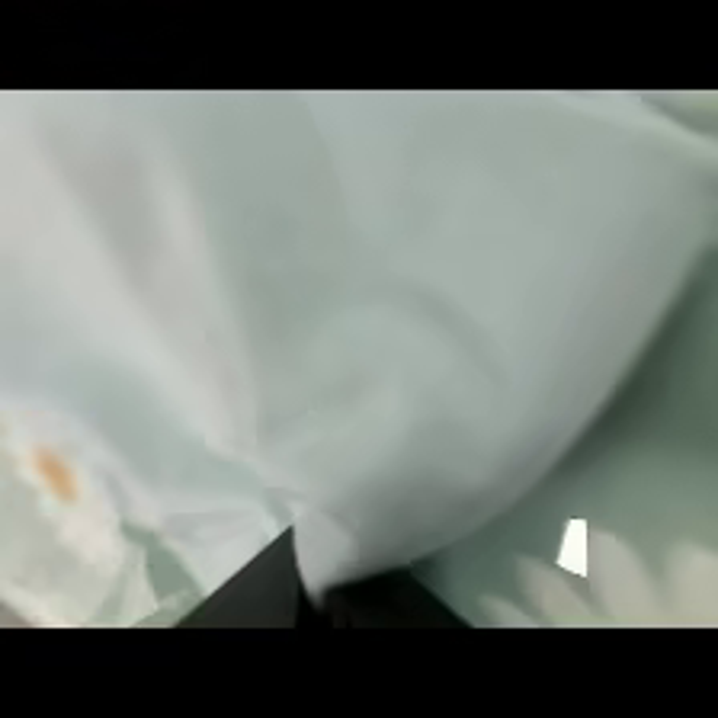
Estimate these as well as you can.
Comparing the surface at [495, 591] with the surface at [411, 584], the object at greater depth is the surface at [495, 591].
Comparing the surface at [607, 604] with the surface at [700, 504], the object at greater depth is the surface at [607, 604].
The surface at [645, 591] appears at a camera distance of 15 cm.
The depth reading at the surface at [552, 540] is 17 cm.
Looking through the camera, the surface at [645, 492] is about 15 cm away.
